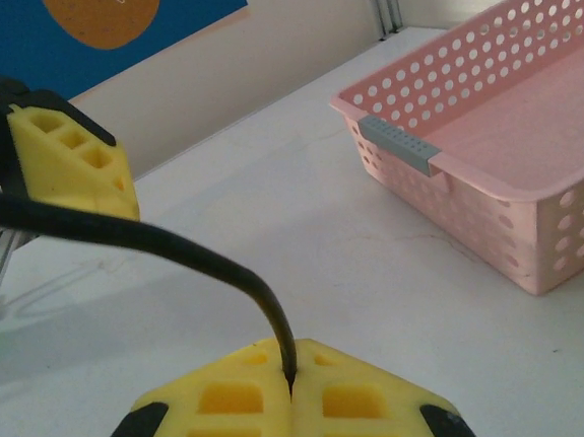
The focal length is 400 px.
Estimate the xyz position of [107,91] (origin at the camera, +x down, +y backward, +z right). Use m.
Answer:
(-0.196, -0.610, -0.286)

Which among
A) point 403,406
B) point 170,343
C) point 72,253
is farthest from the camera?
point 72,253

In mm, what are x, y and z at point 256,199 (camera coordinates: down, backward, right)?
(-20, -420, -37)

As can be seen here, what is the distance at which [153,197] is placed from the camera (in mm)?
521

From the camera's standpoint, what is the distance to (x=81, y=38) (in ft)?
1.856

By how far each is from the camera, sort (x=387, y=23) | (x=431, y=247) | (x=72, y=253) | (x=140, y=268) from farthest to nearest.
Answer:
(x=387, y=23), (x=72, y=253), (x=140, y=268), (x=431, y=247)

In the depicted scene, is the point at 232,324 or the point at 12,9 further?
the point at 12,9

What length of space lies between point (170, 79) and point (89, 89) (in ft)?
0.398

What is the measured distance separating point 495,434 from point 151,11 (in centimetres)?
64.9

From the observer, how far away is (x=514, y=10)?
1.165 feet

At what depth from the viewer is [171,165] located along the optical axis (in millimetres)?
581

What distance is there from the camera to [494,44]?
1.188ft

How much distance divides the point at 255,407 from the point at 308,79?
2.384 feet

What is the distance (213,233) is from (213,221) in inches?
0.90

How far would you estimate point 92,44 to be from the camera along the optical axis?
0.575 m

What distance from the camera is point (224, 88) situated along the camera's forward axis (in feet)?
2.236

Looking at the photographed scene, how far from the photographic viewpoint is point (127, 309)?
1.173 feet

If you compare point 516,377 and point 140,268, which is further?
point 140,268

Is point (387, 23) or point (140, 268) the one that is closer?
point (140, 268)

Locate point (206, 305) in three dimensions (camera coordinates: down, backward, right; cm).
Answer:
(7.1, -32.2, -6.9)

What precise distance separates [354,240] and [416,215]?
0.169 feet

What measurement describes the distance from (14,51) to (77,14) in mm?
100

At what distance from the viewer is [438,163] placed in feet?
0.701
